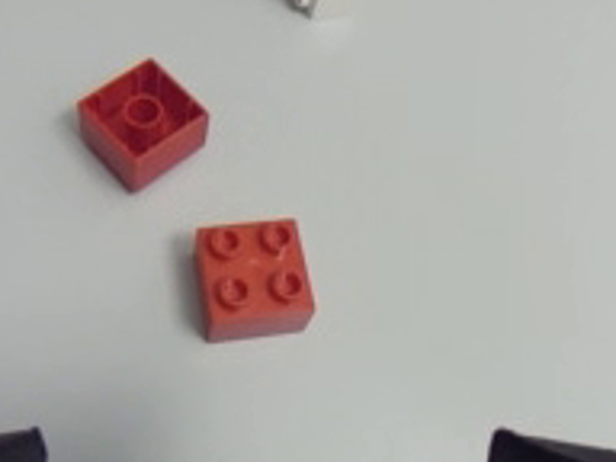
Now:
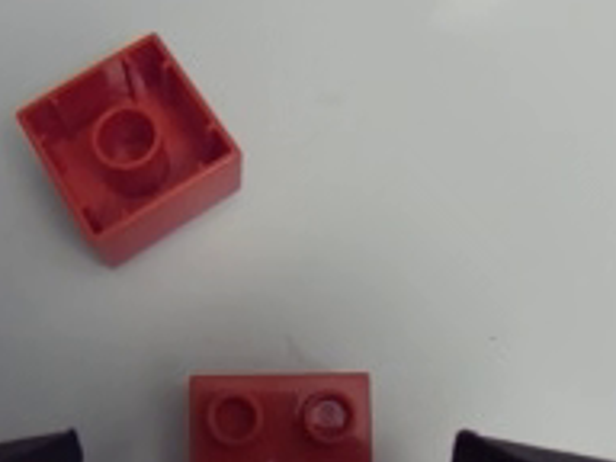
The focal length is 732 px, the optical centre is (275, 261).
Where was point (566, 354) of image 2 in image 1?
[411, 222]
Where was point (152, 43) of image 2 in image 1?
[150, 63]
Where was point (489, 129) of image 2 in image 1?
[344, 106]
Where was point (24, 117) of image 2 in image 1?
[82, 104]
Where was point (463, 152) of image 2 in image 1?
[330, 119]
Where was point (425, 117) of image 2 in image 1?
[304, 102]
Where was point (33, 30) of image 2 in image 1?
[59, 70]
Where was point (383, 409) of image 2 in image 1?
[306, 259]
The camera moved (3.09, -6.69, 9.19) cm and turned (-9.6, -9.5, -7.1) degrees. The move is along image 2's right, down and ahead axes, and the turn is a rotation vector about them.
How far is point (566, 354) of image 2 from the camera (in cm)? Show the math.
Same point in image 1: (411, 222)
Lens distortion: too large to triangulate
Estimated depth ≈ 14.8 cm
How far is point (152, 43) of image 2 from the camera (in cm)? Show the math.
Same point in image 1: (150, 63)
Lens distortion: too large to triangulate
Estimated depth ≈ 13.5 cm
